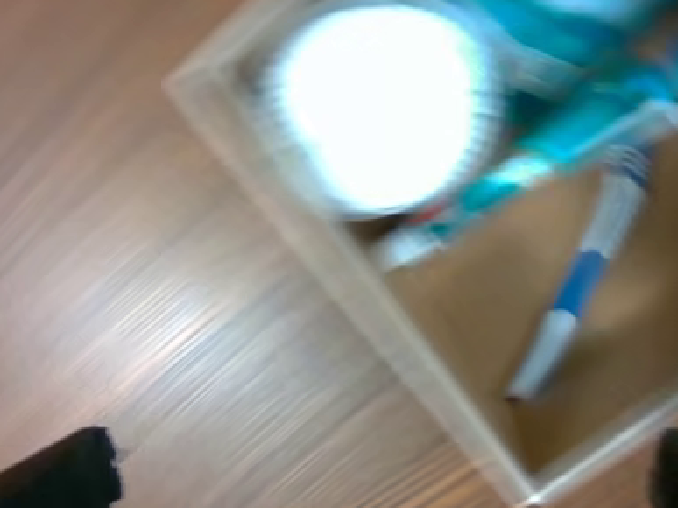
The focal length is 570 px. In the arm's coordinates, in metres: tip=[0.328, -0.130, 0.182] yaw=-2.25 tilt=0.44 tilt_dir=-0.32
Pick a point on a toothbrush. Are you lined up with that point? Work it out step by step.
Toothbrush: pixel (628, 172)
Where the gripper would land: (444, 305)
Error right in the image ≈ 0.087 m
Error up in the image ≈ 0.066 m
Image right, in the arm's axes = (cos(yaw), sin(yaw)) = (cos(-2.25), sin(-2.25)) = (-0.628, -0.778)
Image up, in the arm's axes = (-sin(yaw), cos(yaw)) = (0.778, -0.628)
Move = error right × image right + error up × image up = 0.087 × (-0.628, -0.778) + 0.066 × (0.778, -0.628) = (-0.003, -0.109) m
Goal = tip + move = (0.328, -0.130) + (-0.003, -0.109) = (0.325, -0.239) m
Distance to move = √((-0.003)² + (-0.109)²) = 0.109 m
Lined up (within 0.02 m)? 0.109 ≥ 0.02, so no
